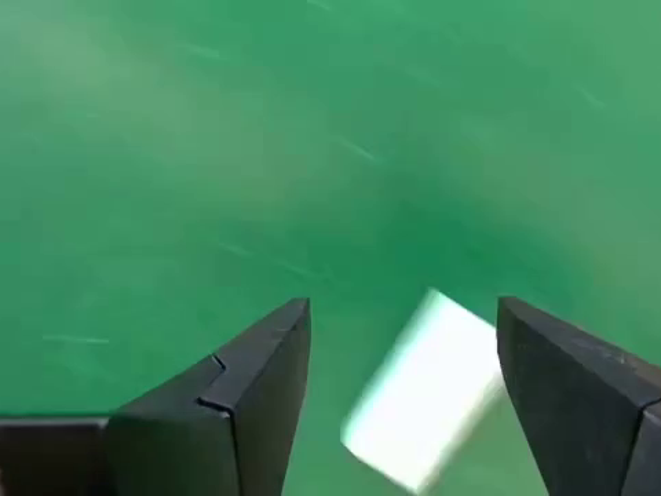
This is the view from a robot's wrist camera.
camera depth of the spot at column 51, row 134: 18 centimetres
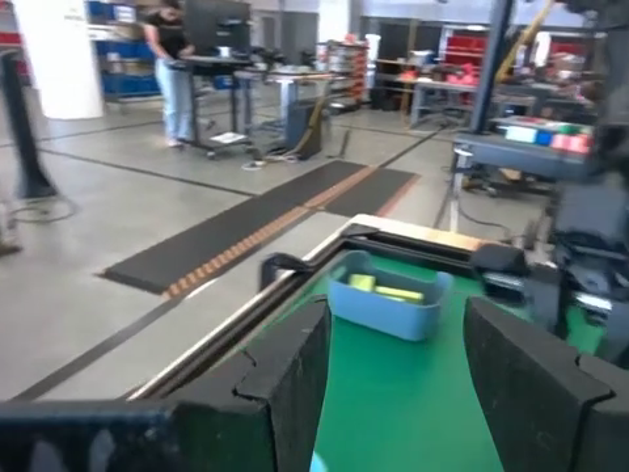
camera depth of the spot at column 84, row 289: 219 centimetres
